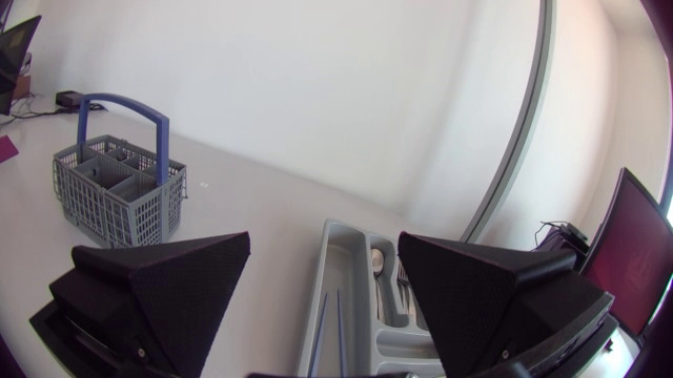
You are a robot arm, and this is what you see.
Between the spot at pixel (293, 256) and the spot at pixel (453, 49), the one more in the foreground is the spot at pixel (293, 256).
A string stretched from the spot at pixel (394, 229) to the spot at pixel (441, 168) would measure 31.9 cm.
The vector from the spot at pixel (507, 210) to the spot at pixel (293, 256) has a length of 100.5 cm.
Of the spot at pixel (507, 210) and the spot at pixel (256, 226), the lower depth value goes to the spot at pixel (256, 226).
By my estimate, the spot at pixel (394, 229) is 67.3 cm from the camera.
The depth of the spot at pixel (318, 169) is 81.3 cm.
As the crow flies, the spot at pixel (453, 49) to the spot at pixel (318, 169) is 64.9 cm.
The z-distance from the camera to the spot at pixel (441, 168) is 81.0 cm.
